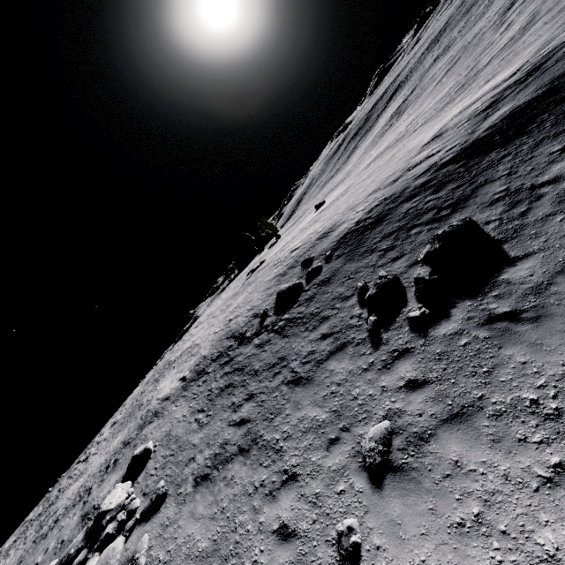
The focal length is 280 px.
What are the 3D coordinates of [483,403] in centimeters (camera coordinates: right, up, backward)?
(378, -227, -531)

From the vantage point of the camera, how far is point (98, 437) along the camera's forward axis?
85.8 feet

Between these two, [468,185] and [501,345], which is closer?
[501,345]

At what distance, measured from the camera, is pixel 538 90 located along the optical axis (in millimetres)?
12523

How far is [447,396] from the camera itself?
19.2 ft

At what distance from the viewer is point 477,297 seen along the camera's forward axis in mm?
7145

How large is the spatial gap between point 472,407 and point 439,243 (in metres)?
5.47

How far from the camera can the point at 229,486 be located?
7891 mm

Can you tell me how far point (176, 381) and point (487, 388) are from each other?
17.8m

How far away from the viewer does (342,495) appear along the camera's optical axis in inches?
224

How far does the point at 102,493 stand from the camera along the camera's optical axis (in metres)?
12.6

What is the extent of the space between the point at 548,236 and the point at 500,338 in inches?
128

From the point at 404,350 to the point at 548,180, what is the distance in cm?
670

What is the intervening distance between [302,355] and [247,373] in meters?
3.11

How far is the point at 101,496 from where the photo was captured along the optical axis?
40.3 ft

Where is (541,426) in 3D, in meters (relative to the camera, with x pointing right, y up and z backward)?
(4.12, -2.30, -4.49)

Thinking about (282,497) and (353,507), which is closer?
(353,507)

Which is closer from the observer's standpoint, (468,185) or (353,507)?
(353,507)

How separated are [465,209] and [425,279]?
3.78 m

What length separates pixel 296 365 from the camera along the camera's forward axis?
1031 centimetres

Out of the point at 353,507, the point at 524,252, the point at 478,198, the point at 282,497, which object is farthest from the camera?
the point at 478,198

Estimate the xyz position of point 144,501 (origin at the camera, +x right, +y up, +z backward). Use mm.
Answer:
(-4818, -7650, -9852)

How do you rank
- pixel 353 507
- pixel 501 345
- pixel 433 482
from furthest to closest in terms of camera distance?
pixel 501 345
pixel 353 507
pixel 433 482
